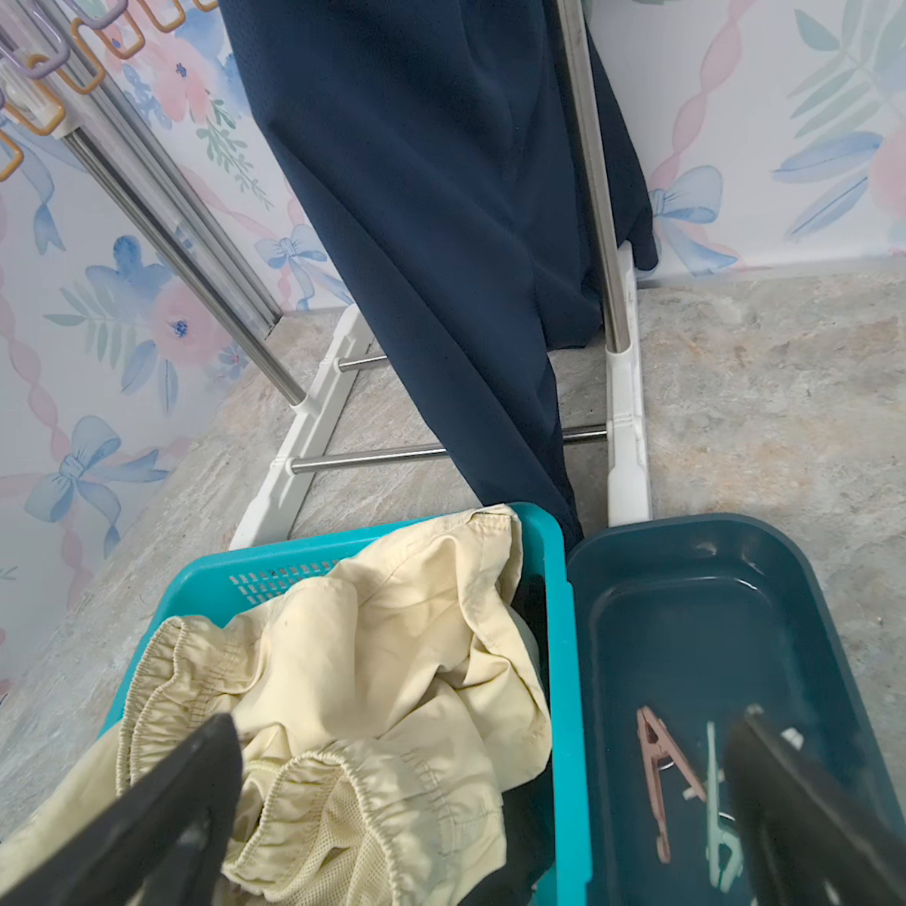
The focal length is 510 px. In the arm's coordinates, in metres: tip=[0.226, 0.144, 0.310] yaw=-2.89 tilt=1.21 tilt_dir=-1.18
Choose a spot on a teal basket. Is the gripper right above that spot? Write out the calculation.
Teal basket: at (226, 583)
Where the gripper would land: (657, 876)
Offset right in the image ≈ -0.324 m
Offset up in the image ≈ 0.188 m
Image right, in the arm's axes = (cos(yaw), sin(yaw)) = (cos(-2.89), sin(-2.89)) = (-0.969, -0.249)
Image up, in the arm's axes = (-sin(yaw), cos(yaw)) = (0.249, -0.969)
Move = offset right × image right + offset up × image up = -0.324 × (-0.969, -0.249) + 0.188 × (0.249, -0.969) = (0.361, -0.101) m
New position = tip + move = (0.226, 0.144) + (0.361, -0.101) = (0.587, 0.043) m
Length of the move = √(0.361² + (-0.101)²) = 0.375 m
Lined up (within 0.02 m)? 0.375 ≥ 0.02, so no
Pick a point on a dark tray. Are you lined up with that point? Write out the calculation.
Dark tray: at (704, 624)
Where the gripper would land: (657, 876)
Offset right in the image ≈ 0.061 m
Offset up in the image ≈ 0.137 m
Image right, in the arm's axes = (cos(yaw), sin(yaw)) = (cos(-2.89), sin(-2.89)) = (-0.969, -0.249)
Image up, in the arm's axes = (-sin(yaw), cos(yaw)) = (0.249, -0.969)
Move = offset right × image right + offset up × image up = 0.061 × (-0.969, -0.249) + 0.137 × (0.249, -0.969) = (-0.025, -0.148) m
New position = tip + move = (0.226, 0.144) + (-0.025, -0.148) = (0.201, -0.004) m
Length of the move = √((-0.025)² + (-0.148)²) = 0.150 m
Lined up (within 0.02 m)? 0.150 ≥ 0.02, so no
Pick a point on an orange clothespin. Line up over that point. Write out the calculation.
Orange clothespin: at (659, 747)
Where the gripper would land: (657, 876)
Offset right in the image ≈ 0.014 m
Offset up in the image ≈ 0.062 m
Image right, in the arm's axes = (cos(yaw), sin(yaw)) = (cos(-2.89), sin(-2.89)) = (-0.969, -0.249)
Image up, in the arm's axes = (-sin(yaw), cos(yaw)) = (0.249, -0.969)
Move = offset right × image right + offset up × image up = 0.014 × (-0.969, -0.249) + 0.062 × (0.249, -0.969) = (0.002, -0.064) m
New position = tip + move = (0.226, 0.144) + (0.002, -0.064) = (0.228, 0.080) m
Length of the move = √(0.002² + (-0.064)²) = 0.064 m
Lined up to begin with (within 0.02 m)? 0.064 ≥ 0.02, so no
